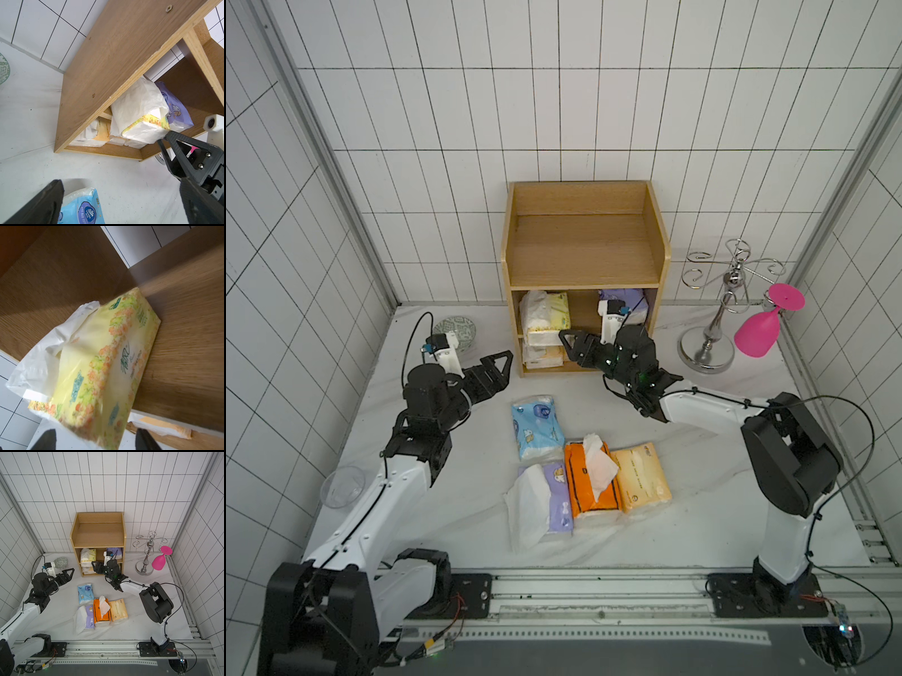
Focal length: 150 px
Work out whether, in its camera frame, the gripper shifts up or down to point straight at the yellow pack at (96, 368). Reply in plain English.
Should be up.
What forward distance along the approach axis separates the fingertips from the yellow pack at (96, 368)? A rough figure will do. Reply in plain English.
Something like 3 centimetres.
